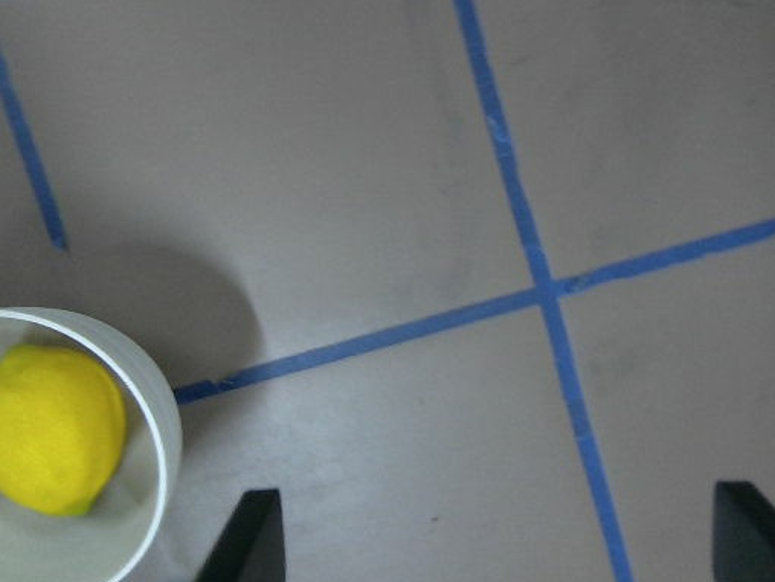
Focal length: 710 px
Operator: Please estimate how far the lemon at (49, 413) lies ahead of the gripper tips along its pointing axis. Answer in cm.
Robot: 17.6
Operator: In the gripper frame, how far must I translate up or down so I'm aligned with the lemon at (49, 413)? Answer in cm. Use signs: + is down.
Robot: 4.2
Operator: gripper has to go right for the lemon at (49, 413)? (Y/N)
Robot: N.
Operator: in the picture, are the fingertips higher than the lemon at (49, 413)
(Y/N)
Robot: N.
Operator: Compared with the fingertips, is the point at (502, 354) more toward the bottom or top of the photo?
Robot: Top.
